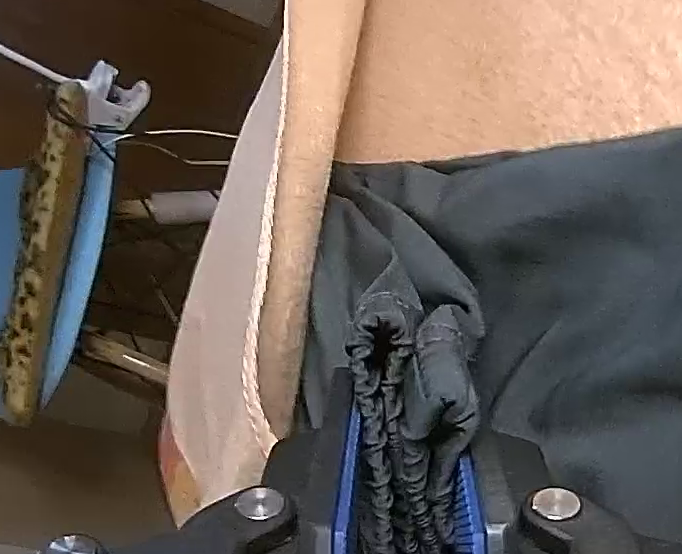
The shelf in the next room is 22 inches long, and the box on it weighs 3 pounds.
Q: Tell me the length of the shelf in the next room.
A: The shelf in the next room is 22 inches long.
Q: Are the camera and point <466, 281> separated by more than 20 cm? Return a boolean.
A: False
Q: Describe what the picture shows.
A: A gripper holds a gathered part of a dark fabric item that lies across a tan surface, with wires and other objects in the background at the left.
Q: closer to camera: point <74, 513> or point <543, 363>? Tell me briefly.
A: Pretty sure it's point <543, 363>.
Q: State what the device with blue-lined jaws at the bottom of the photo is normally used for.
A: It is used for gripping and holding objects.
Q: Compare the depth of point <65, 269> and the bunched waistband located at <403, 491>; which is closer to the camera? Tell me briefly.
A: That would be the bunched waistband located at <403, 491>.
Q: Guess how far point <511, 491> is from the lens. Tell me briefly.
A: Looks like 8.4 cm.
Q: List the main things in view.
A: In view are a gripper with blue-lined jaws, dark gray fabric, a tan surface, a pale covering with a braided edge, white wires, and a blue object beside a mottled yellow-brown one.
